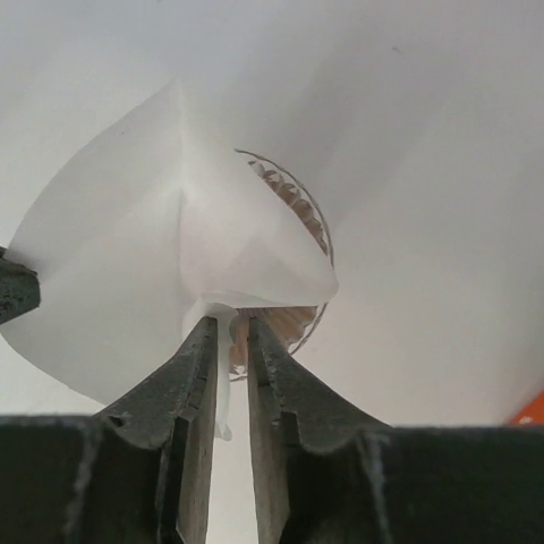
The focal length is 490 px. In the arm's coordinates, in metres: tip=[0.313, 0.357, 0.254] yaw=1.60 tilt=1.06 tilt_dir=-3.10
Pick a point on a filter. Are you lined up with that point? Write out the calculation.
Filter: pixel (138, 249)
Going straight down, the gripper lands at: (242, 343)
Offset right in the picture ~ -0.027 m
Offset up in the picture ~ 0.023 m
Picture right, in the arm's axes = (cos(yaw), sin(yaw)) = (cos(1.60), sin(1.60)) = (-0.029, 1.000)
Picture up, in the arm's axes = (-sin(yaw), cos(yaw)) = (-1.000, -0.029)
Move = offset right * picture right + offset up * picture up = -0.027 * (-0.029, 1.000) + 0.023 * (-1.000, -0.029) = (-0.022, -0.028) m
Goal = tip + move = (0.313, 0.357) + (-0.022, -0.028) = (0.291, 0.329) m
Length of the move = sqrt((-0.022)**2 + (-0.028)**2) = 0.036 m
Lined up (within 0.02 m)? 0.036 >= 0.02, so no
